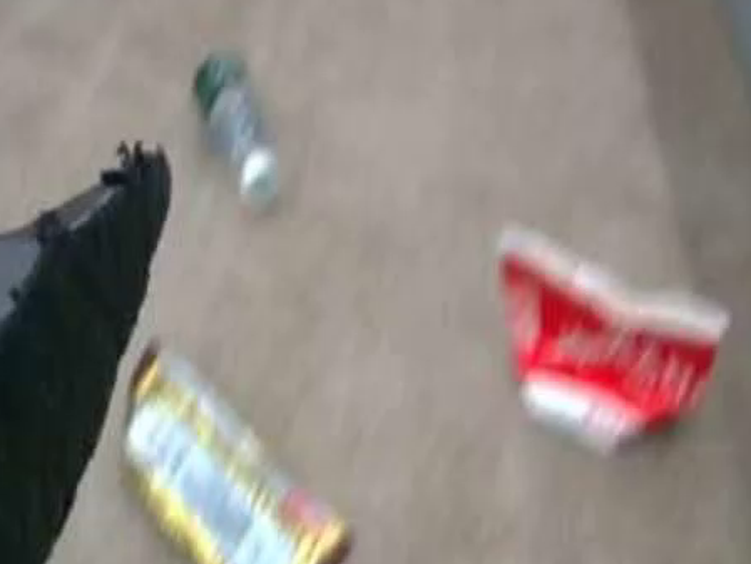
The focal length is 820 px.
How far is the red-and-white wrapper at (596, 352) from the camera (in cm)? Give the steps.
Physical size ≈ 14.3 cm
Opposite edges: (510, 318), (701, 394)
Size in the image = √((701 - 510)² + (394 - 318)²) = 206 px
Distance = focal length · physical size / size in the image = 820 · 14.3 / 206 = 56.9 cm
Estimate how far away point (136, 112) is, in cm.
87.9
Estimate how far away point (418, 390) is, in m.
0.618
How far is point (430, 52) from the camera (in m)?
0.962
